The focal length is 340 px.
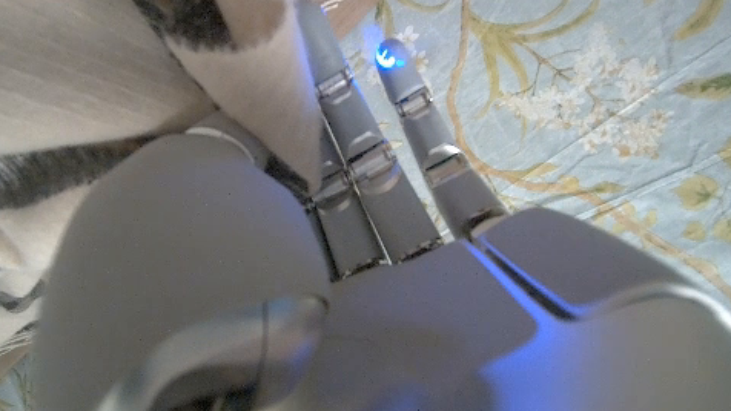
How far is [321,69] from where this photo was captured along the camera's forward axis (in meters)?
0.111

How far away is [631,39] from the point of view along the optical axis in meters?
0.361

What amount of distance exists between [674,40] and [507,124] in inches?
6.31

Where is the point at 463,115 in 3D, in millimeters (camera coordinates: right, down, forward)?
(110, -96, 402)

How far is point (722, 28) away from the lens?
0.347 metres

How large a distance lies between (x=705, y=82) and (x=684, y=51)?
1.31 inches

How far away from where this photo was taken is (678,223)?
37.5cm

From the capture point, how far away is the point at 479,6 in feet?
1.258

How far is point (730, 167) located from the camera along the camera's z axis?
361 millimetres

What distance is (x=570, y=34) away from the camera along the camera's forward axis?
37.0 cm

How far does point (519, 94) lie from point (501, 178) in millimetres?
87

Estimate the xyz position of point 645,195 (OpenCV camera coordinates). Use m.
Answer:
(0.283, -0.010, 0.377)

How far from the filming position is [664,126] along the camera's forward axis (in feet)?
1.202

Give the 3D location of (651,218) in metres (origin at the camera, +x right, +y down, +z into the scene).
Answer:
(0.289, 0.011, 0.379)

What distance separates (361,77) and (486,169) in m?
0.179

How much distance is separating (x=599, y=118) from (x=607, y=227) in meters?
0.106

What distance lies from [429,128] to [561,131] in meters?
0.326

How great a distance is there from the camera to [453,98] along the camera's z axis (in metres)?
0.401
